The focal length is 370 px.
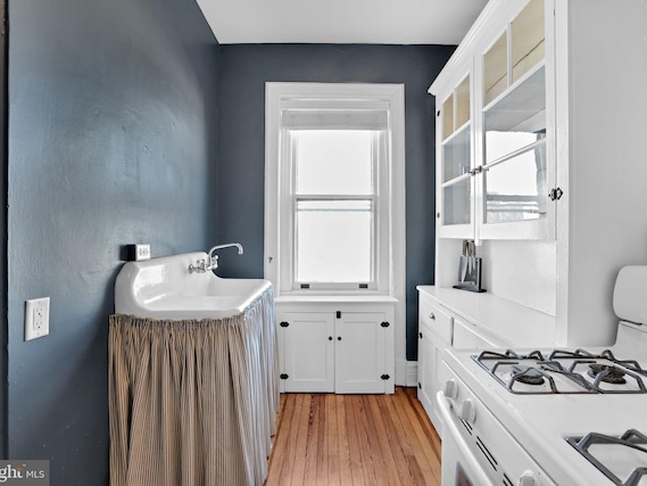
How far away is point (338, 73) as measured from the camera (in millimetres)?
2937

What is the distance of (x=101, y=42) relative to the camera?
1.44 m

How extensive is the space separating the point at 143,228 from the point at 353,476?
1583 millimetres

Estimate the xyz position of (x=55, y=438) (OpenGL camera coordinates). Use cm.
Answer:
(-87, -63, -122)

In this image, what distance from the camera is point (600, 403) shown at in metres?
0.78

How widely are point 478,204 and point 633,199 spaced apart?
81 cm

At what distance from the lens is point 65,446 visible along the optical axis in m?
1.26

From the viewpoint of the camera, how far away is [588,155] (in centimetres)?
123

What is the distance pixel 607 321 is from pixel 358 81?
2408 mm

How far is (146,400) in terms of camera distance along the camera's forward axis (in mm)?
1454

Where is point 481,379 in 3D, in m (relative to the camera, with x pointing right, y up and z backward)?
(0.39, -0.34, -0.91)

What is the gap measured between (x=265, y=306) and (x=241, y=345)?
22.9 inches

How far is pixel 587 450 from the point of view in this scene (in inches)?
23.5

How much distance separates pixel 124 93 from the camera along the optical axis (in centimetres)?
160

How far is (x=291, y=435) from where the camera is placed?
2.20 m

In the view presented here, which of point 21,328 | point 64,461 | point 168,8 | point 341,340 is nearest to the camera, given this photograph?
point 21,328

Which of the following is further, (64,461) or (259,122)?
(259,122)

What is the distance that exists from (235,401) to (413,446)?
117 centimetres

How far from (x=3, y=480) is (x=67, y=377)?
303mm

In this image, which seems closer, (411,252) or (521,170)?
(521,170)

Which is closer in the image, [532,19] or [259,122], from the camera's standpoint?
[532,19]

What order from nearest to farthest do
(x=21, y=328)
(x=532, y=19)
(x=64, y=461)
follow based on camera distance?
(x=21, y=328), (x=64, y=461), (x=532, y=19)

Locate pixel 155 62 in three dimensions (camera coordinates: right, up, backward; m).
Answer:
(-0.84, 0.91, -1.88)
